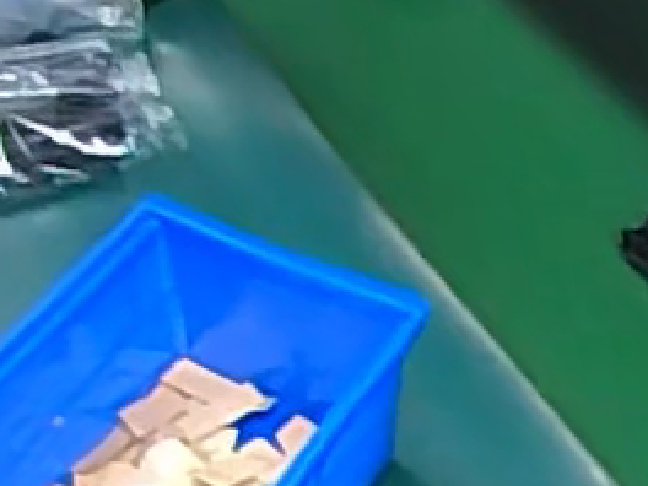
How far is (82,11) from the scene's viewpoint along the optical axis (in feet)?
2.207

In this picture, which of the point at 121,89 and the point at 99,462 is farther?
the point at 121,89

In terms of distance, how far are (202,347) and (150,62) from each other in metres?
0.185

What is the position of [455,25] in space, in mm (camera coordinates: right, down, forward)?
(60, -99, 701)

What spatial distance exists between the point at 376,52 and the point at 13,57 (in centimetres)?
16.3

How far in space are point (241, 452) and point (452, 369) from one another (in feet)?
0.255

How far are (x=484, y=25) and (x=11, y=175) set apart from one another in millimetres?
228

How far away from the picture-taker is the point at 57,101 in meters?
0.641

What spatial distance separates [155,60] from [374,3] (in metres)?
0.122

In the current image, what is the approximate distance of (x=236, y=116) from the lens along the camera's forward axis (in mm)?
665

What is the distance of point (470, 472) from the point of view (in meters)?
0.508

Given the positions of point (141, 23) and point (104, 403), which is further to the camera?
point (141, 23)

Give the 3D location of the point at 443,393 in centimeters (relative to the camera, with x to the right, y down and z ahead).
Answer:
(4.1, 5.2, 52.4)

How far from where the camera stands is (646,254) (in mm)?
581

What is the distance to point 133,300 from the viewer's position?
0.522 metres

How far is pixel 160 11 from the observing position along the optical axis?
68.7 cm

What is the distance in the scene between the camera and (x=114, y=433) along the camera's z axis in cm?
51.3

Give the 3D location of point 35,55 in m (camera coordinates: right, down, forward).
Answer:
(-0.125, -0.081, 0.667)

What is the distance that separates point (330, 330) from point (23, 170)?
0.597 ft

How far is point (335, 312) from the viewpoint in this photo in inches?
19.30
